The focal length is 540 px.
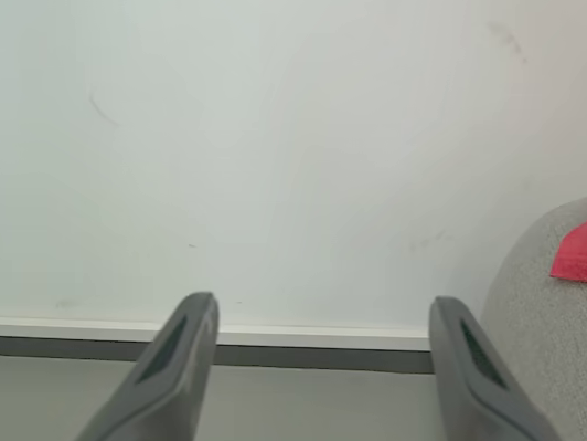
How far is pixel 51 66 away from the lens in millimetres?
598

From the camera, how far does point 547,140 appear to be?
21.55 inches

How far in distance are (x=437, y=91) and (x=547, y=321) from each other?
10.98 inches

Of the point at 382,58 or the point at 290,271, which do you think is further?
the point at 290,271

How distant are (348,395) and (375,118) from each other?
36.4 cm

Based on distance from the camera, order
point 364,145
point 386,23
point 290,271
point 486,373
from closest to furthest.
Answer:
point 486,373 < point 386,23 < point 364,145 < point 290,271

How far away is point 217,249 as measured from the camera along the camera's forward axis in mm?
678

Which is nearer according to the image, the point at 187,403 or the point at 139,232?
the point at 187,403

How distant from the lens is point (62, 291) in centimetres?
75.0

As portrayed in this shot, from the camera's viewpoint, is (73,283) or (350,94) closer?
(350,94)

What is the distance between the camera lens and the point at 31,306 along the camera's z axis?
0.773 metres

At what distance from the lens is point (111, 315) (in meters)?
0.759

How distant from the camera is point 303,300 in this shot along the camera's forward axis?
695mm

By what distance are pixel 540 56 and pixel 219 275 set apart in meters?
0.443

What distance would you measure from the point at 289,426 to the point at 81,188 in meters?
0.390

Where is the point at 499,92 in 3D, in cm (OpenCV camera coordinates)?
(20.2, -12.7, 53.4)

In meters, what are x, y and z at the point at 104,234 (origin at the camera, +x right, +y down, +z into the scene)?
(-0.243, 0.019, 0.692)

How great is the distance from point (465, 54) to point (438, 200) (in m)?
0.156

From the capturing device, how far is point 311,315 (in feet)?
2.316

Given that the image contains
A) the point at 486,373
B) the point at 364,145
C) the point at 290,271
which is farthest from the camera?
the point at 290,271

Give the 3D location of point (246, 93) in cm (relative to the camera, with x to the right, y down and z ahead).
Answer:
(-5.2, -13.1, 57.7)

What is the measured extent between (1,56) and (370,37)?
39.1cm

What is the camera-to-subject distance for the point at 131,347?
78.8cm
